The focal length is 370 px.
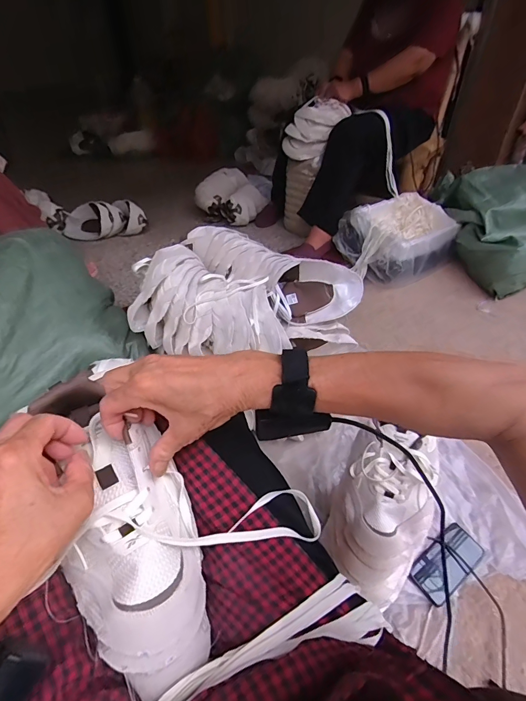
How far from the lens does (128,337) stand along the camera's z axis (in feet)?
2.865

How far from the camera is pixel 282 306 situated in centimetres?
89.1

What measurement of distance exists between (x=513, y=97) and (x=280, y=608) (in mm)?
1801

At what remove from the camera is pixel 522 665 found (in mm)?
631

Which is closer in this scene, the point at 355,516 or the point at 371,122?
the point at 355,516

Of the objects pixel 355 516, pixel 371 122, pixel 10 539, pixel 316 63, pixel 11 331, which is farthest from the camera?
pixel 316 63

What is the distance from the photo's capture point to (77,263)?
3.080ft

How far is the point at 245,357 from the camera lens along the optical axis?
323 millimetres

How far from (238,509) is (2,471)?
0.678 ft

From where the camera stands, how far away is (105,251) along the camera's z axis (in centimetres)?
141.9

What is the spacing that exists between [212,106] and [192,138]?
0.199 metres

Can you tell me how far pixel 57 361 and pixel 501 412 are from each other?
0.753 meters

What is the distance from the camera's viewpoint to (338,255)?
4.433 feet

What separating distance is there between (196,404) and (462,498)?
0.739 metres

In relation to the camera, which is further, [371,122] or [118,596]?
[371,122]

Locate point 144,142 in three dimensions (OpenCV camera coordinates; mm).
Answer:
(-720, -1260, 2257)

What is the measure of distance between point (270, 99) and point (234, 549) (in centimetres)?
224.6

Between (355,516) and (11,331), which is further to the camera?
(11,331)

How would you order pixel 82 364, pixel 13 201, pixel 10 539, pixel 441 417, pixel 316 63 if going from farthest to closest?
pixel 316 63, pixel 13 201, pixel 82 364, pixel 441 417, pixel 10 539

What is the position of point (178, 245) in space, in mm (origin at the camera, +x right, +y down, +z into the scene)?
(-201, -250, 885)

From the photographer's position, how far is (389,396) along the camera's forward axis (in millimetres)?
289

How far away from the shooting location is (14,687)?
23.1 cm

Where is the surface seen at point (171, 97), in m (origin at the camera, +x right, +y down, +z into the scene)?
(-0.505, -1.396, 2.055)
